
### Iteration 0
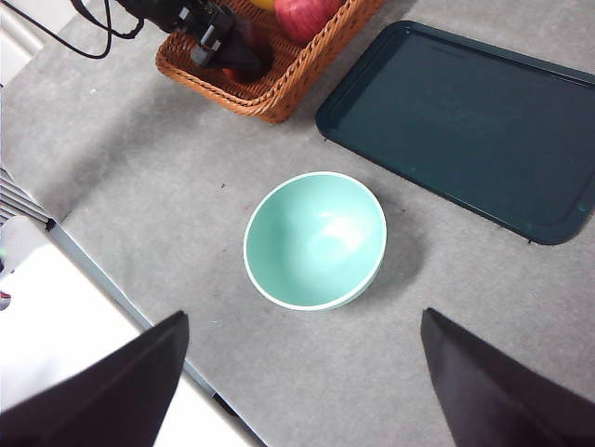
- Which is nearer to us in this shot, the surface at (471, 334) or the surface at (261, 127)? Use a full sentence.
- Between the surface at (471, 334) and the surface at (261, 127), the lens is nearest to the surface at (471, 334).
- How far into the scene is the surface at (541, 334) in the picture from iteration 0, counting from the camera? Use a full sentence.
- The surface at (541, 334) in the picture from iteration 0 appears at a camera distance of 30.7 centimetres.
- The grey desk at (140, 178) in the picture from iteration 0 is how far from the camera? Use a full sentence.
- Seen from the camera, the grey desk at (140, 178) in the picture from iteration 0 lies at a depth of 50.1 centimetres.

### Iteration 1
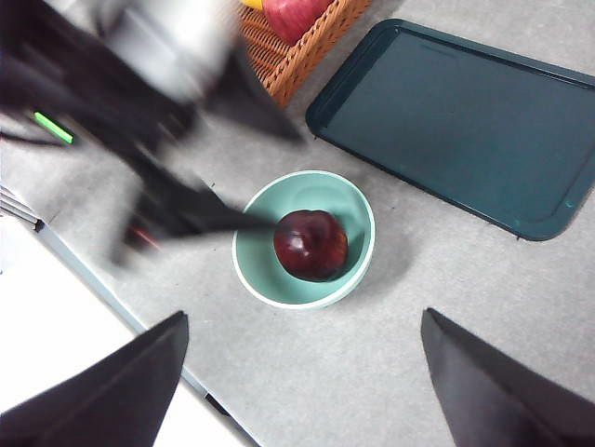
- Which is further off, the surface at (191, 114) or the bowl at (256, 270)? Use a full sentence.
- Checking the surface at (191, 114) against the bowl at (256, 270), the farther from the camera turns out to be the bowl at (256, 270).
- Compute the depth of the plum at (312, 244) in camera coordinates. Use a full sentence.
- Looking through the camera, the plum at (312, 244) is about 32.3 centimetres away.
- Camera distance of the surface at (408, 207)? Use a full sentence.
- Looking through the camera, the surface at (408, 207) is about 37.9 centimetres away.

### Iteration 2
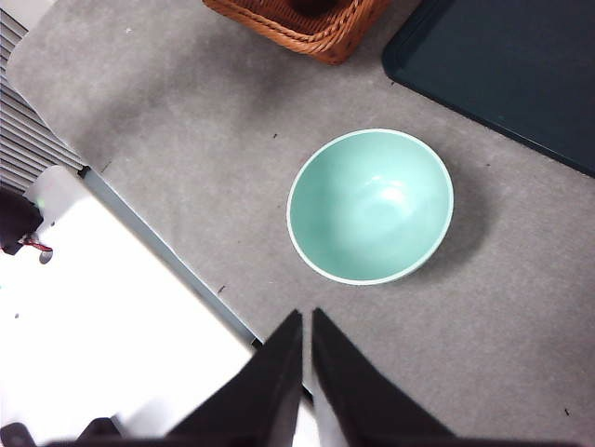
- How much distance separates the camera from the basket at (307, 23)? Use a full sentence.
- In camera coordinates, the basket at (307, 23) has a depth of 44.3 centimetres.
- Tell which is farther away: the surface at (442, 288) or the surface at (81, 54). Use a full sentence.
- Looking at the surface at (442, 288) and the surface at (81, 54), the one further back is the surface at (81, 54).
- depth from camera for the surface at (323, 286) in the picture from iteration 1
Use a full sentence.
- The surface at (323, 286) in the picture from iteration 1 appears at a camera distance of 35.7 centimetres.

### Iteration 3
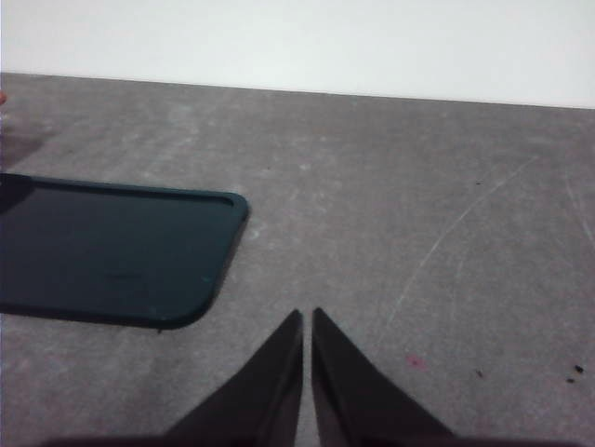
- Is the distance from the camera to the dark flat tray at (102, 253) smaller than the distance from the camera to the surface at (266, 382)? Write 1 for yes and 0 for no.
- 0
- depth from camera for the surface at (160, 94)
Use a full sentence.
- The distance from the camera to the surface at (160, 94) is 65.6 centimetres.
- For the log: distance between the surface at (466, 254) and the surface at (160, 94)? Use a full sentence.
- Taking depth into account, the surface at (466, 254) and the surface at (160, 94) are 52.6 centimetres apart.
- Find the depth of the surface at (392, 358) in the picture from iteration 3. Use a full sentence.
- The distance between the lens and the surface at (392, 358) in the picture from iteration 3 is 25.3 centimetres.
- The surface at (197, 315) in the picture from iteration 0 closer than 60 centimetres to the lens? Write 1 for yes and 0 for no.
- 1
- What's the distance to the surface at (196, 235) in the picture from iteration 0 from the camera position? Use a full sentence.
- The surface at (196, 235) in the picture from iteration 0 is at a depth of 44.1 centimetres.
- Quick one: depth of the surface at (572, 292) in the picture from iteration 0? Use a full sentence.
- The range from the camera to the surface at (572, 292) in the picture from iteration 0 is 31.3 centimetres.
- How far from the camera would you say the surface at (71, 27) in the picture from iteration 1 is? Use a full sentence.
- Along the camera's viewing axis, the surface at (71, 27) in the picture from iteration 1 is 19.3 centimetres out.
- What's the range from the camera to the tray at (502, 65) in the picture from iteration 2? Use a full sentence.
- The tray at (502, 65) in the picture from iteration 2 sits 35.5 centimetres from the camera.
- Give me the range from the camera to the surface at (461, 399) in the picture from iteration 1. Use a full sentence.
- The surface at (461, 399) in the picture from iteration 1 is at a depth of 9.7 centimetres.
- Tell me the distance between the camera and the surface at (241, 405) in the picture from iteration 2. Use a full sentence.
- The distance from the camera to the surface at (241, 405) in the picture from iteration 2 comes out to 7.4 centimetres.
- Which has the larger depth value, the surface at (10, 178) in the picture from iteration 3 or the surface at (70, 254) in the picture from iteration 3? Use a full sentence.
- As for the surface at (10, 178) in the picture from iteration 3 and the surface at (70, 254) in the picture from iteration 3, the farther away is the surface at (10, 178) in the picture from iteration 3.
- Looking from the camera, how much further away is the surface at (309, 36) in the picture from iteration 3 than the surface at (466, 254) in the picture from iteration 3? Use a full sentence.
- The range offset of the surface at (309, 36) in the picture from iteration 3 beyond the surface at (466, 254) in the picture from iteration 3 is 30.2 centimetres.
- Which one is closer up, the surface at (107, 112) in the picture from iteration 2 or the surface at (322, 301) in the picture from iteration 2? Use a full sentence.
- Depth-wise, of the surface at (107, 112) in the picture from iteration 2 and the surface at (322, 301) in the picture from iteration 2, the nearer is the surface at (322, 301) in the picture from iteration 2.
